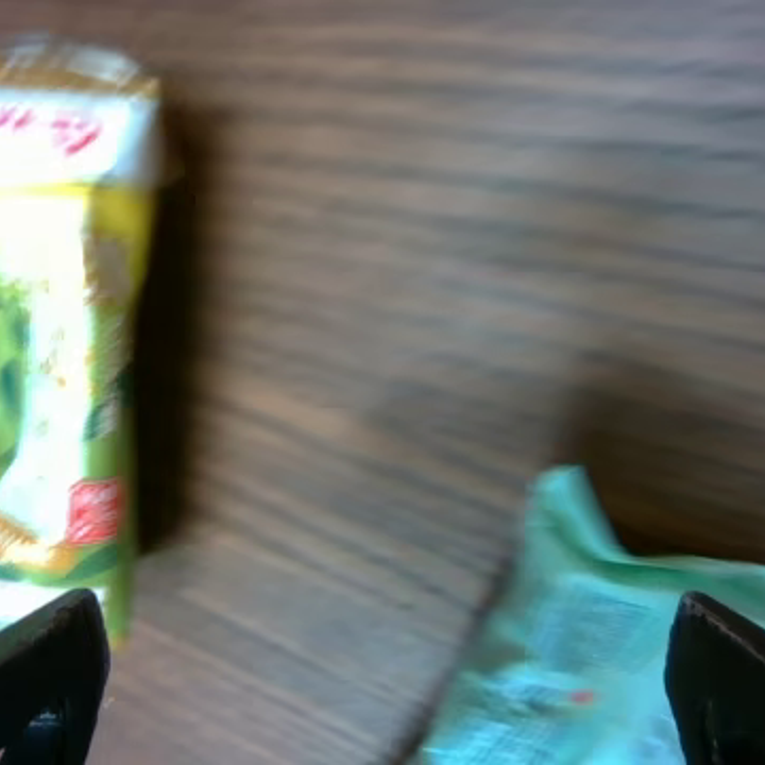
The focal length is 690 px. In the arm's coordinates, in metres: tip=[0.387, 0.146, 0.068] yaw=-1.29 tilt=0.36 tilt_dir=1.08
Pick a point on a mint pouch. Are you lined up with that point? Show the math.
Mint pouch: at (555, 698)
Spot straight below the gripper: (466, 467)
Offset right in the picture: about 0.025 m
Offset up in the picture: about -0.039 m
Picture right, in the arm's axes = (cos(yaw), sin(yaw)) = (cos(-1.29), sin(-1.29)) = (0.277, -0.961)
Picture up, in the arm's axes = (-sin(yaw), cos(yaw)) = (0.961, 0.277)
Move = offset right * picture right + offset up * picture up = 0.025 * (0.277, -0.961) + (-0.039) * (0.961, 0.277) = (-0.031, -0.035) m
Goal = tip + move = (0.387, 0.146) + (-0.031, -0.035) = (0.356, 0.111) m
Distance to move = sqrt((-0.031)^2 + (-0.035)^2) = 0.047 m
Lined up (within 0.02 m)? 0.047 >= 0.02, so no
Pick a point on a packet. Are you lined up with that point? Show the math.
Packet: at (13, 124)
Spot straight below the gripper: (466, 467)
Offset right in the picture: about -0.080 m
Offset up in the picture: about 0.075 m
Picture right, in the arm's axes = (cos(yaw), sin(yaw)) = (cos(-1.29), sin(-1.29)) = (0.277, -0.961)
Picture up, in the arm's axes = (-sin(yaw), cos(yaw)) = (0.961, 0.277)
Move = offset right * picture right + offset up * picture up = -0.080 * (0.277, -0.961) + 0.075 * (0.961, 0.277) = (0.050, 0.098) m
Goal = tip + move = (0.387, 0.146) + (0.050, 0.098) = (0.437, 0.244) m
Distance to move = sqrt(0.050^2 + 0.098^2) = 0.110 m
Lined up (within 0.02 m)? 0.110 >= 0.02, so no
